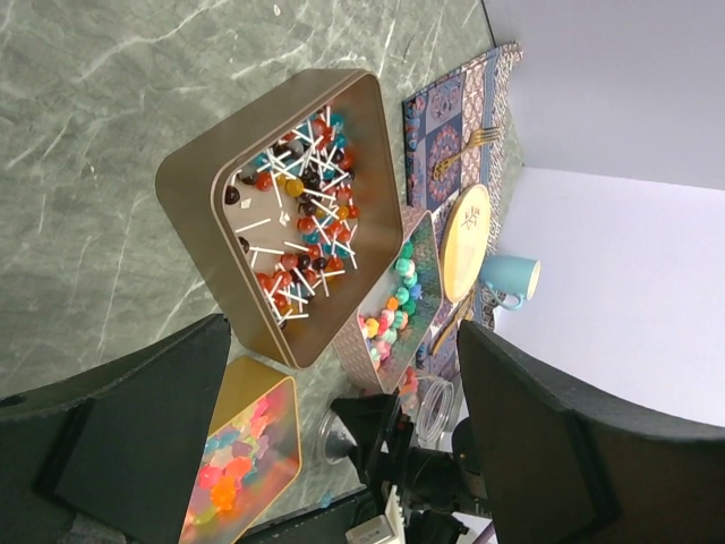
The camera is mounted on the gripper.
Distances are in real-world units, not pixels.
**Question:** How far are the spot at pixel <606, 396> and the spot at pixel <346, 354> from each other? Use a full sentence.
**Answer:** From the spot at pixel <606, 396> to the spot at pixel <346, 354> it is 422 millimeters.

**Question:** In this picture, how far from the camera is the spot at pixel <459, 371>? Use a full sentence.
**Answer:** The z-distance from the camera to the spot at pixel <459, 371> is 911 millimeters.

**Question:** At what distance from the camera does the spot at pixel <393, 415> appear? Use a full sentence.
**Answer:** Judging by eye, the spot at pixel <393, 415> is 476 millimeters from the camera.

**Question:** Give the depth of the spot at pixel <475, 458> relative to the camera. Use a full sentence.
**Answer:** The distance between the lens and the spot at pixel <475, 458> is 382 millimeters.

